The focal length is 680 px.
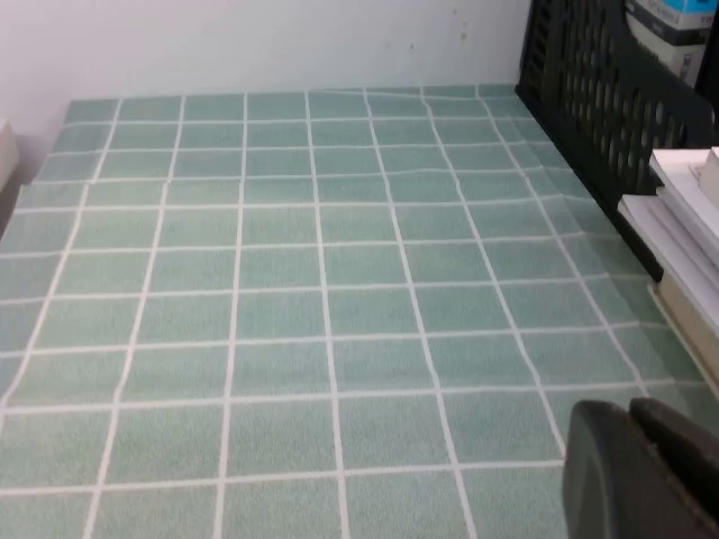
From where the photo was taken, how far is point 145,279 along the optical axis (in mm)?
398

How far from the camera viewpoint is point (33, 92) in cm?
55.9

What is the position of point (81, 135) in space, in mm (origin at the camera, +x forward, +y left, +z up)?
(524, 213, 107)

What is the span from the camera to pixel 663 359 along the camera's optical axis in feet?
1.175

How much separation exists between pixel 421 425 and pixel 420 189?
20.7cm

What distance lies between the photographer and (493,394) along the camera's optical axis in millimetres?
338

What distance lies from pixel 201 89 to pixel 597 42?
12.42 inches

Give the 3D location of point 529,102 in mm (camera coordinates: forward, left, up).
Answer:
(583, -142, 147)

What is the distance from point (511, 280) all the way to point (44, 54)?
1.332 feet

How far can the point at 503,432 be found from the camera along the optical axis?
1.051 ft

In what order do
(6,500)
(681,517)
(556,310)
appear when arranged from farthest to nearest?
(556,310), (6,500), (681,517)

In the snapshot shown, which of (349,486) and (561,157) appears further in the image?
(561,157)

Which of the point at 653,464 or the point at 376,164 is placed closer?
the point at 653,464

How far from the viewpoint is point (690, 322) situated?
1.156ft

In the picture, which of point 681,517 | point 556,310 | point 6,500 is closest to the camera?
point 681,517

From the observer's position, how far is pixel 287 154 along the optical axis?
0.513 metres

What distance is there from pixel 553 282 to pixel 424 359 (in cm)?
10.3

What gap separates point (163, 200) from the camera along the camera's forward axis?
18.12 inches

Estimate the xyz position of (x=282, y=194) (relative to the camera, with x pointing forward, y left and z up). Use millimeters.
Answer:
(470, 55, 56)

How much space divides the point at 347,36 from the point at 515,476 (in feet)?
1.315

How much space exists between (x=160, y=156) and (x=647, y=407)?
452 millimetres

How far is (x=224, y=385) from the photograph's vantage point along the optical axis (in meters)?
0.338
